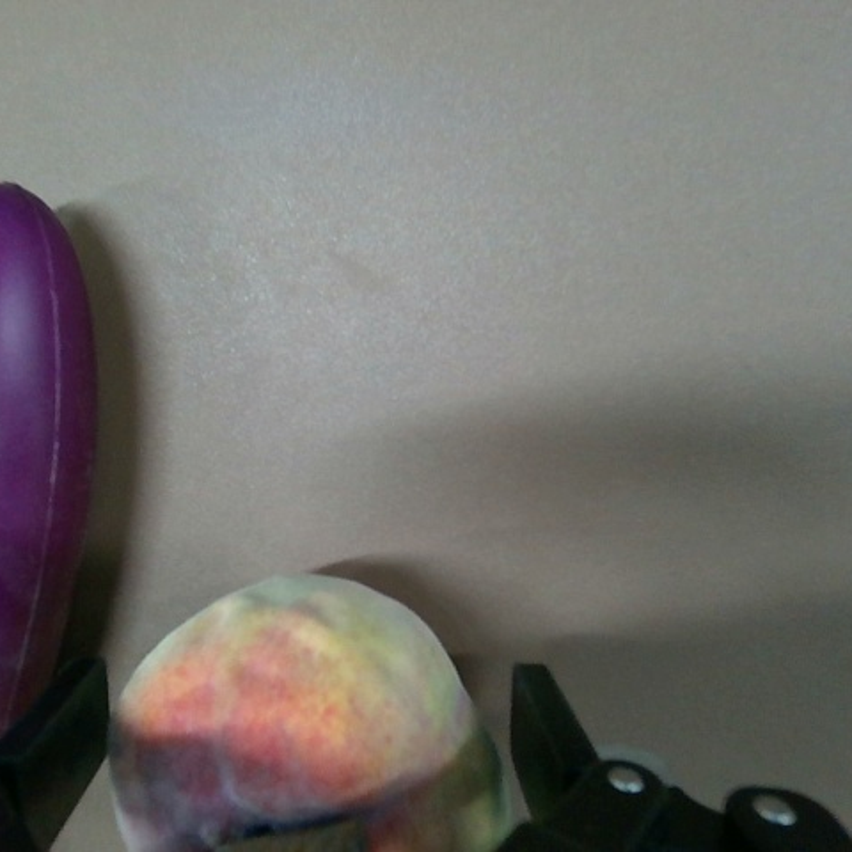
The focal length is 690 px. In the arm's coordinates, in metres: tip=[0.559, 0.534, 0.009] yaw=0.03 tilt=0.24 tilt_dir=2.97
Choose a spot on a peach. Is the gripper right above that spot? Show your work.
Peach: pixel (304, 702)
Where the gripper would land: (316, 678)
Offset right in the picture ≈ 0.012 m
Offset up in the picture ≈ 0.017 m (measured parallel to the ground, though from here the point appears below the landing spot)
Picture right, in the arm's axes = (cos(yaw), sin(yaw)) = (cos(0.03), sin(0.03)) = (1.000, 0.030)
Picture up, in the arm's axes = (-sin(yaw), cos(yaw)) = (-0.030, 1.000)
Move = offset right × picture right + offset up × picture up = 0.012 × (1.000, 0.030) + 0.017 × (-0.030, 1.000) = (0.011, 0.017) m
Target = tip + move = (0.559, 0.534) + (0.011, 0.017) = (0.570, 0.551) m
Length of the move = √(0.011² + 0.017²) = 0.02025 m
Lined up (within 0.02 m)? 0.02025 ≥ 0.02, so no
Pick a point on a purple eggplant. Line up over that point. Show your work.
Purple eggplant: pixel (4, 362)
Where the gripper would land: (316, 678)
Offset right in the picture ≈ -0.063 m
Offset up in the picture ≈ 0.076 m
Picture right, in the arm's axes = (cos(yaw), sin(yaw)) = (cos(0.03), sin(0.03)) = (1.000, 0.030)
Picture up, in the arm's axes = (-sin(yaw), cos(yaw)) = (-0.030, 1.000)
Move = offset right × picture right + offset up × picture up = -0.063 × (1.000, 0.030) + 0.076 × (-0.030, 1.000) = (-0.065, 0.074) m
Target = tip + move = (0.559, 0.534) + (-0.065, 0.074) = (0.494, 0.608) m
Length of the move = √((-0.065)² + 0.074²) = 0.098 m
Lined up before moving (within 0.02 m)? 0.098 ≥ 0.02, so no
